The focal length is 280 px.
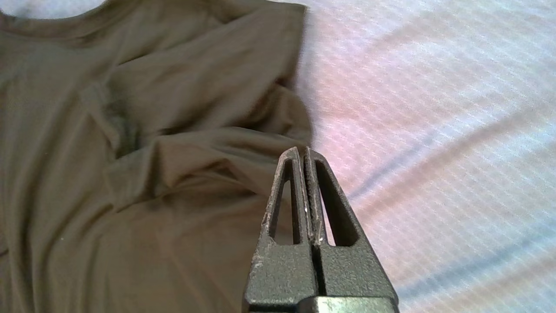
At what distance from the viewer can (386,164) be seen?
224 millimetres

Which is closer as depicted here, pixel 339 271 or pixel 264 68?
pixel 339 271

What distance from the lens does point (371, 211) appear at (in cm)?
22.8

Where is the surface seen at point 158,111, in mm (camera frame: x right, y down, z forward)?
(-116, -45, 266)

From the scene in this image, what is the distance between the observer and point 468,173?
210mm

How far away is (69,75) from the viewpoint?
0.971 feet

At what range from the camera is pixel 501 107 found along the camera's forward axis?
0.20m

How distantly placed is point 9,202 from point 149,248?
0.596 ft

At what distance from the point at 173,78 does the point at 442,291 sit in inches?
11.40

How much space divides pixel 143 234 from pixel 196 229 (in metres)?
0.07

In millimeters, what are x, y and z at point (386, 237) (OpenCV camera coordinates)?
(87, 64, 227)

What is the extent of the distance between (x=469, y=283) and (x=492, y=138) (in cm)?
11.0

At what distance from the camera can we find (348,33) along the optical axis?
0.23 meters

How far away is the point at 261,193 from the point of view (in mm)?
215

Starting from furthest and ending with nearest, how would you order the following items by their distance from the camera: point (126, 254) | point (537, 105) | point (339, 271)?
point (126, 254) → point (537, 105) → point (339, 271)

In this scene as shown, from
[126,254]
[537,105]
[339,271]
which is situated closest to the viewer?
[339,271]

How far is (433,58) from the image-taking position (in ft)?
0.69

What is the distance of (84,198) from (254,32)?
0.838 ft

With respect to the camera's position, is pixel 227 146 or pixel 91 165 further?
pixel 91 165

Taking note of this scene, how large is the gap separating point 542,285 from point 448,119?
0.442 feet

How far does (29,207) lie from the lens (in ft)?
1.04

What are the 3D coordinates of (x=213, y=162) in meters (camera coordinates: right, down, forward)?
(-0.050, 0.003, 0.211)
